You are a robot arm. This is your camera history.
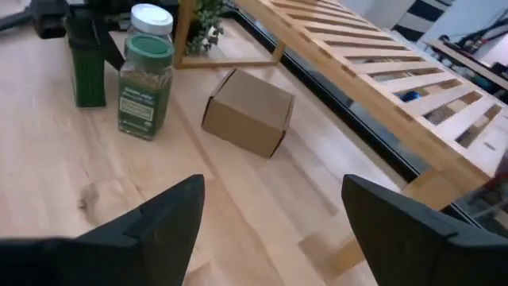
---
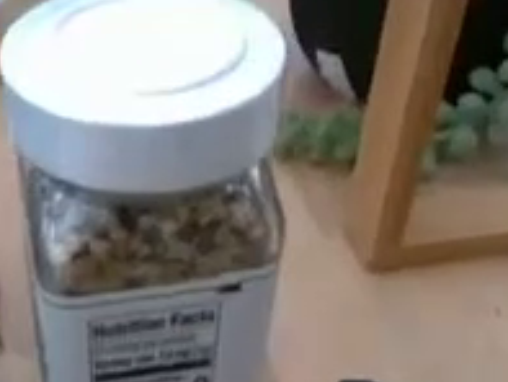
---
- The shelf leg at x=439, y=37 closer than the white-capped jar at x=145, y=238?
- no
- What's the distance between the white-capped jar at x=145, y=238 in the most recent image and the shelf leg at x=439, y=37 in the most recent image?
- ~10.7 cm
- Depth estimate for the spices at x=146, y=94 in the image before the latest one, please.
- About 25.5 cm.
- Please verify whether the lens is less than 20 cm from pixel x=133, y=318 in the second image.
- yes
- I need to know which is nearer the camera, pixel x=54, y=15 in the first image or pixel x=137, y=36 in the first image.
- I'd say pixel x=137, y=36 in the first image.
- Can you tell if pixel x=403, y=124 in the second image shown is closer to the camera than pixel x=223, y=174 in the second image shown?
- no
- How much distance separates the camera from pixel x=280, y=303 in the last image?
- Estimated at 23.9 cm.
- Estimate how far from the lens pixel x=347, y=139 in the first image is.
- Roughly 46.2 cm.
